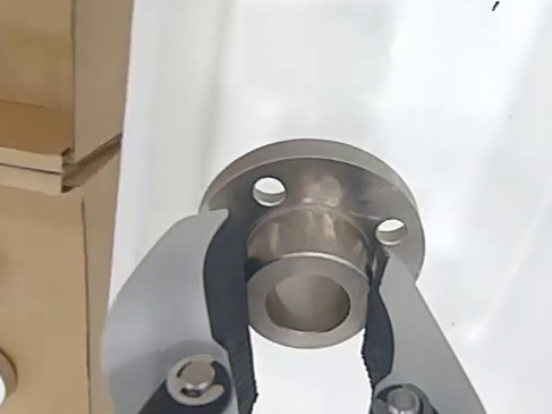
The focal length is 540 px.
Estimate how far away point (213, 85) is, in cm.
25.8
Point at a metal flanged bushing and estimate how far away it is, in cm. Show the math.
Position in the image: (319, 209)
Opposite edges: (247, 267), (412, 198)
Span in pixels = sqrt((412 - 247)**2 + (267 - 198)**2) = 179 px
True span ~ 4.4 cm
Depth = focal length * true span / span in pixels = 540 * 4.4 / 179 = 13.3 cm
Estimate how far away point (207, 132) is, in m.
0.268
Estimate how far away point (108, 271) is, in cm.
30.4
